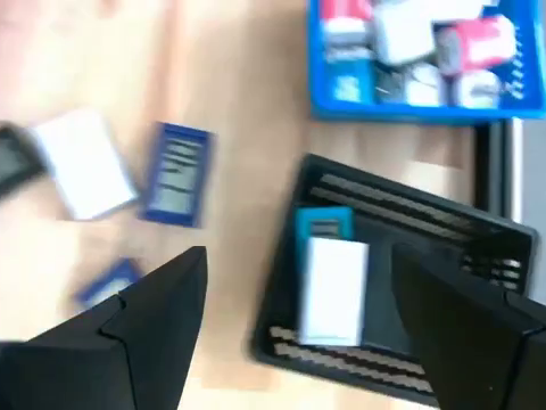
In the camera image, if the gripper moves a little to the left, is it moving away from or toward the white card at [81, 155]?
Toward.
Laying a cloth over one half of the frame, right or left, which half leaves the white card at [81, 155] uncovered?
Right.
